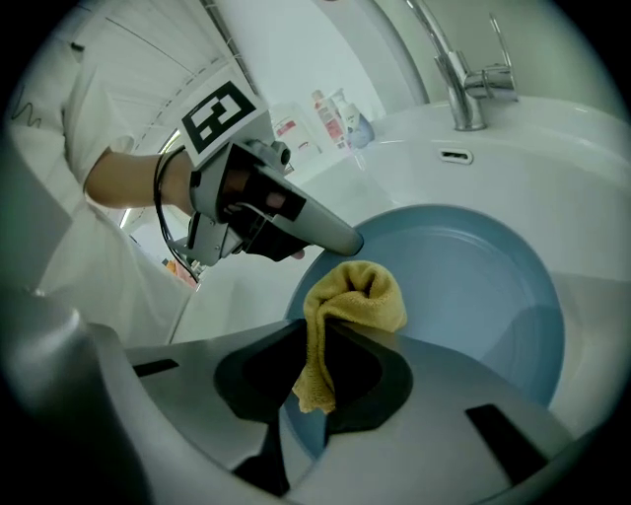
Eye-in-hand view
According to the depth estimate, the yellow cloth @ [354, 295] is 100 mm from the camera.
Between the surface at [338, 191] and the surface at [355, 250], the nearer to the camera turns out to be the surface at [355, 250].
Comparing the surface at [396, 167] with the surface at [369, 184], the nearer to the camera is the surface at [396, 167].
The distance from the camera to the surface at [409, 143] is 191 mm.
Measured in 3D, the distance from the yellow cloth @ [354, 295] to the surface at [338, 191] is 366 mm.
